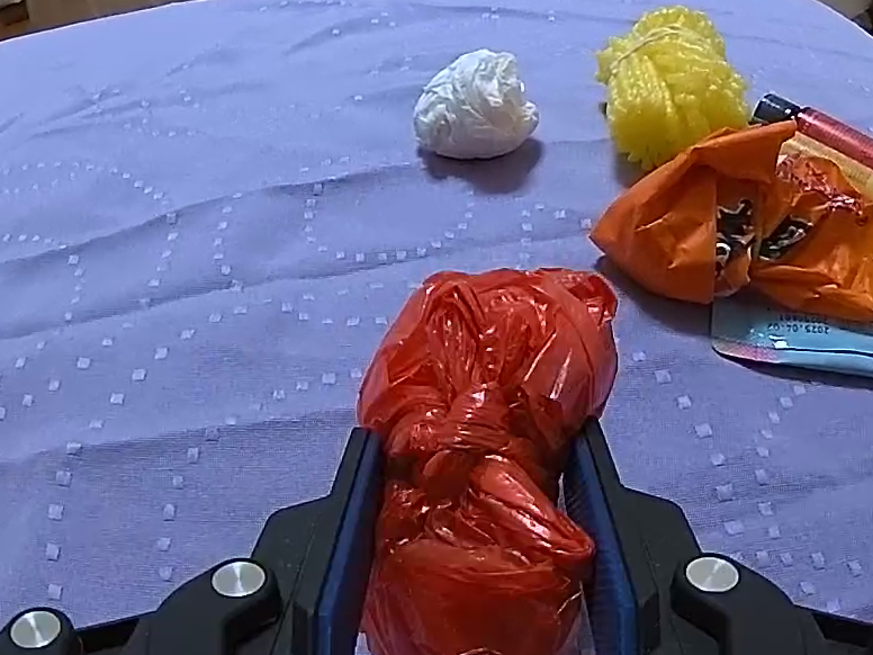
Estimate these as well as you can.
Question: Which one is farther, camera-wise: the white tissue ball at <471, 110> or the knotted red plastic bag at <491, 370>?
Answer: The white tissue ball.

Question: Tell me if the white tissue ball at <471, 110> would slide into a 11 centimetres opening without touching the sides.
Answer: Yes.

Question: Please compute the straight-line distance between the knotted red plastic bag at <491, 370> and the white tissue ball at <471, 110>.
Answer: Approximately 14.3 centimetres.

